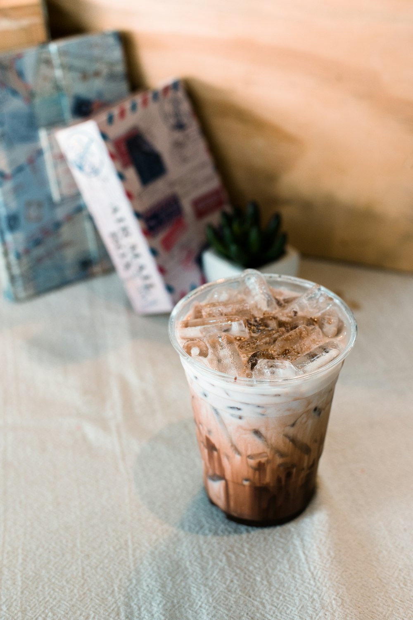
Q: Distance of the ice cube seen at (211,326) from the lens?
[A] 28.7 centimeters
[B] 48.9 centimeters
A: B
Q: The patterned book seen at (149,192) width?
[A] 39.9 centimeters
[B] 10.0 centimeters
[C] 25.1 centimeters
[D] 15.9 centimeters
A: B
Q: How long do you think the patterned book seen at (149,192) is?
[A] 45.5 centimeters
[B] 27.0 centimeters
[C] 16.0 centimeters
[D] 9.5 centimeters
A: C
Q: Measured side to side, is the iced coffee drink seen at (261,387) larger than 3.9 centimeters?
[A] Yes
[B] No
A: A
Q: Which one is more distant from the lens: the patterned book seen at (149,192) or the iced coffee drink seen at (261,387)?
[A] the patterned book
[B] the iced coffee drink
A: A
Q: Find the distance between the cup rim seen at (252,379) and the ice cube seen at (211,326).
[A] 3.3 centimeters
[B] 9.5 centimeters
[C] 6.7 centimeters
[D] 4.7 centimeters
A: D
